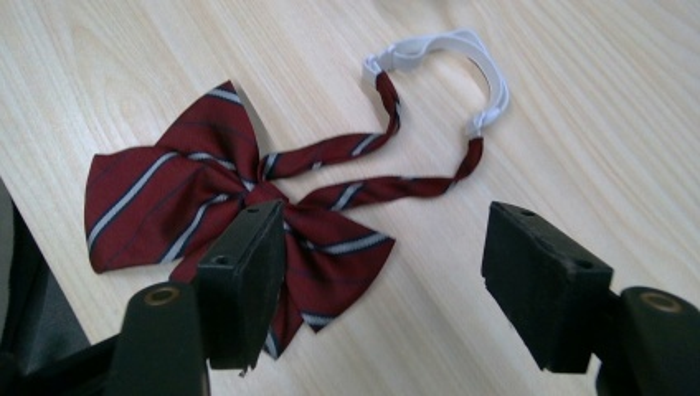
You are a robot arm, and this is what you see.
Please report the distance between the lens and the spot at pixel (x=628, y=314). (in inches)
Approximately 2.4 in.
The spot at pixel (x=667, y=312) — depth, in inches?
About 2.4 in.
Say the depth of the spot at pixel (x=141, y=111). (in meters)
Close to 0.189 m.
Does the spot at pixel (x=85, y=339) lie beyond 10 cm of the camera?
yes
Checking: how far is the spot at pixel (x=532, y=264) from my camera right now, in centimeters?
Approximately 7.9 cm.
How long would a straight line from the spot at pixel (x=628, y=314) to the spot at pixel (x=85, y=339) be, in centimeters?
Looks like 30.4 cm.
